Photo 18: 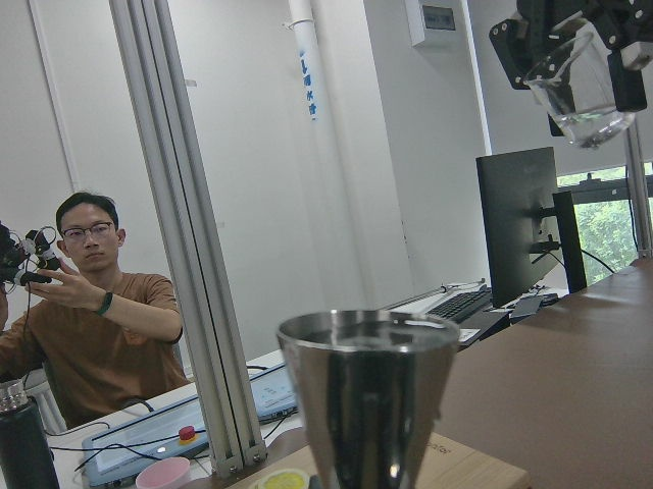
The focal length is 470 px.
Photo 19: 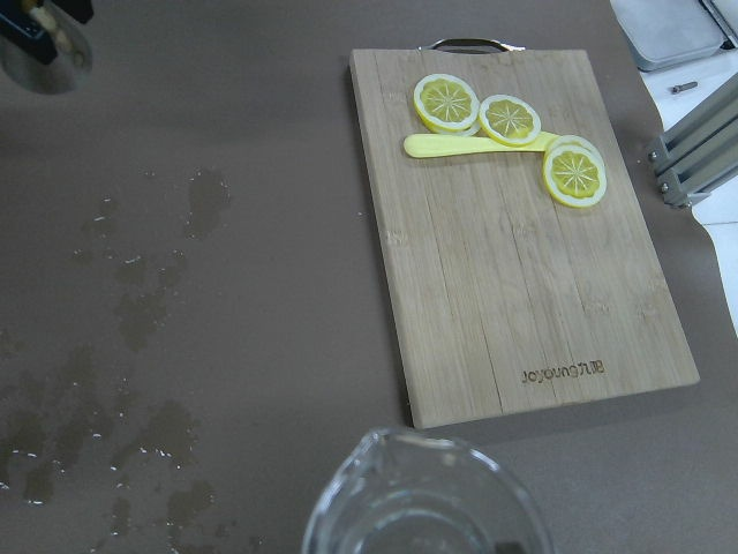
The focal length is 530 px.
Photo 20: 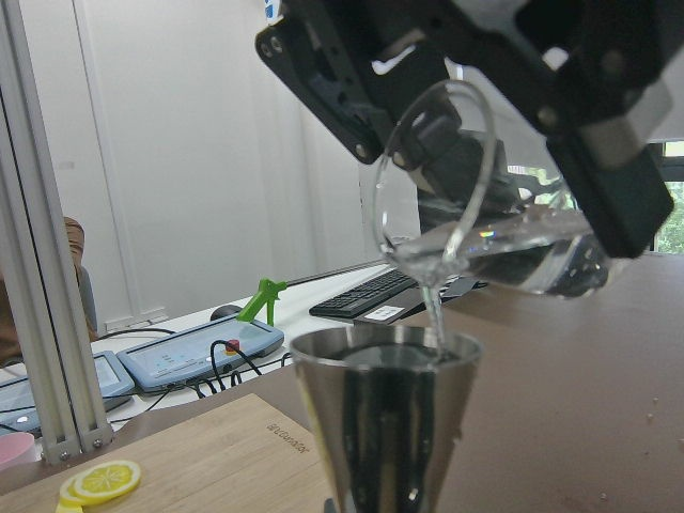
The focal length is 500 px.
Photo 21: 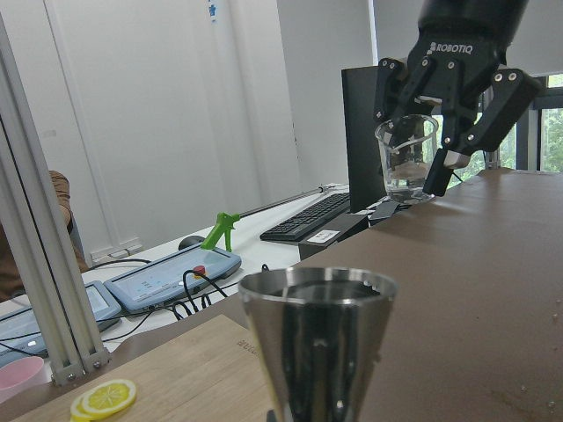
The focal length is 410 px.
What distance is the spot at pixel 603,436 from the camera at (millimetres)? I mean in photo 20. 497 millimetres
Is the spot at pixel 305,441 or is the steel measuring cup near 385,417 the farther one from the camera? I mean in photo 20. the spot at pixel 305,441
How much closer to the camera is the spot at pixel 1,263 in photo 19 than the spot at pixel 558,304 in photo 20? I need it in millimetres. 505 millimetres
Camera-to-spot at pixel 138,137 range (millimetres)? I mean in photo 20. 2416 millimetres
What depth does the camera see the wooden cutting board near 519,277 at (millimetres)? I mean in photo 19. 428 millimetres
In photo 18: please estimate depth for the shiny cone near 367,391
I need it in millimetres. 215 millimetres
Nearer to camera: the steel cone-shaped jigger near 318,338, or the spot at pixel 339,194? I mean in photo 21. the steel cone-shaped jigger near 318,338
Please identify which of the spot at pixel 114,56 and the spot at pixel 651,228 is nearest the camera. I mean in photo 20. the spot at pixel 651,228
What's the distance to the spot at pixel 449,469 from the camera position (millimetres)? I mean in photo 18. 502 millimetres
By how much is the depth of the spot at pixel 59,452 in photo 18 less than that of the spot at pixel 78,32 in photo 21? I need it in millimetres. 1229 millimetres
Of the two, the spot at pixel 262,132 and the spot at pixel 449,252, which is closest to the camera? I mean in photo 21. the spot at pixel 449,252
